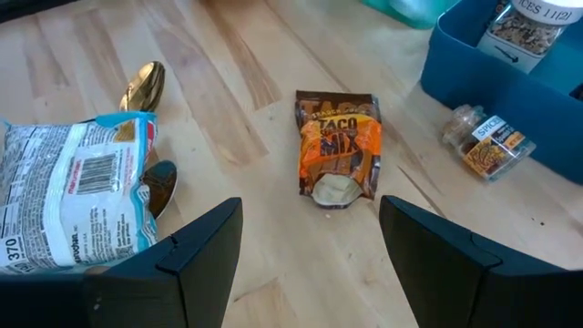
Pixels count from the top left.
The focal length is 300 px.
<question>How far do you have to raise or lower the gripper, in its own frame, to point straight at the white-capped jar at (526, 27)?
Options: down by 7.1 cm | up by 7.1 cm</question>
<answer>up by 7.1 cm</answer>
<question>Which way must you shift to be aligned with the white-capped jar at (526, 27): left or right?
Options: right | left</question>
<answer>right</answer>
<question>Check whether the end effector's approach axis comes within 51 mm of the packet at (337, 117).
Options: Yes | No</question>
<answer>Yes</answer>
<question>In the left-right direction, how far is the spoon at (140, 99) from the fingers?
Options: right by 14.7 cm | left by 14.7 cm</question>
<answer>left by 14.7 cm</answer>
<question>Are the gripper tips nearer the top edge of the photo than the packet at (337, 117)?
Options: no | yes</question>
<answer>no</answer>
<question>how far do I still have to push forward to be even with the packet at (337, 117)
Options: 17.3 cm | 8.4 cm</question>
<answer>17.3 cm</answer>
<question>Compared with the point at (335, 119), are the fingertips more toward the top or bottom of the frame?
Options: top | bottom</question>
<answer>bottom</answer>
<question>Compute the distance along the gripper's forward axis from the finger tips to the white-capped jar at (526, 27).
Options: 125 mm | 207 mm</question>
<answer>125 mm</answer>
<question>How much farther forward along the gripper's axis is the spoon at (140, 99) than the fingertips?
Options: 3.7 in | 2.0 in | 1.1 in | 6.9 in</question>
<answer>6.9 in</answer>
